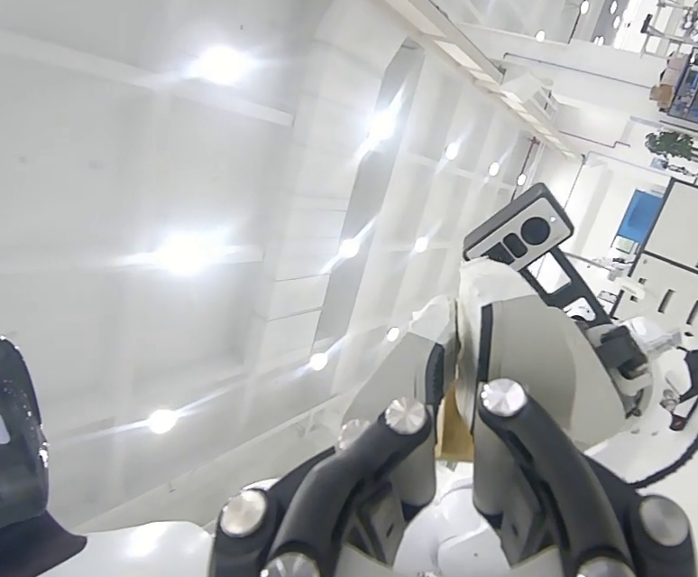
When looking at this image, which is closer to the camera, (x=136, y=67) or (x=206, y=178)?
(x=136, y=67)

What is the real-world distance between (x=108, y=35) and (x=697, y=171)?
6.79 m

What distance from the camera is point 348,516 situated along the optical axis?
7.2 centimetres

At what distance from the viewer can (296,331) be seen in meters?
4.72

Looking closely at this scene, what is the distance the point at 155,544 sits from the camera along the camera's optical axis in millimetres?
462

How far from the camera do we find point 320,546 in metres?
0.07

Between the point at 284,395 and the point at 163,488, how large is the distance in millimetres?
1429

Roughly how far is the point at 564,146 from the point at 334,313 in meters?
4.30

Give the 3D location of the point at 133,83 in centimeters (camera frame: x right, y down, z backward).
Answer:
(-131.2, -127.1, -288.1)

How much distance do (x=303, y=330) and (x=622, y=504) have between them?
15.605 ft

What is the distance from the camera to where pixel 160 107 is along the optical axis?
3053 millimetres

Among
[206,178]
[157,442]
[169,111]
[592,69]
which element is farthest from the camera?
[592,69]

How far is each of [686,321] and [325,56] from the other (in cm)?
331.4

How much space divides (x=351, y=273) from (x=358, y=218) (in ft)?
2.06

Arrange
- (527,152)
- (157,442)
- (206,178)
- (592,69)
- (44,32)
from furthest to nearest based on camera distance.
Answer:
(527,152) > (592,69) > (157,442) > (206,178) > (44,32)

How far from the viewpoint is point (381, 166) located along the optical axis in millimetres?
4735

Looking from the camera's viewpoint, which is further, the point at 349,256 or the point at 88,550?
the point at 349,256

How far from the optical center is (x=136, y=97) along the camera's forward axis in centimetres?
293.3

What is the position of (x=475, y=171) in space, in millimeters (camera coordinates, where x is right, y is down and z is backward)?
(1904, -1757, -6149)

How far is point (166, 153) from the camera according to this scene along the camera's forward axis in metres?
3.20

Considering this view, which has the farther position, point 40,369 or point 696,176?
point 696,176

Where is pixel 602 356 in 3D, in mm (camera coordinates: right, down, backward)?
(118, 31, -180)

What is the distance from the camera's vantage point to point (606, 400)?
0.529 feet
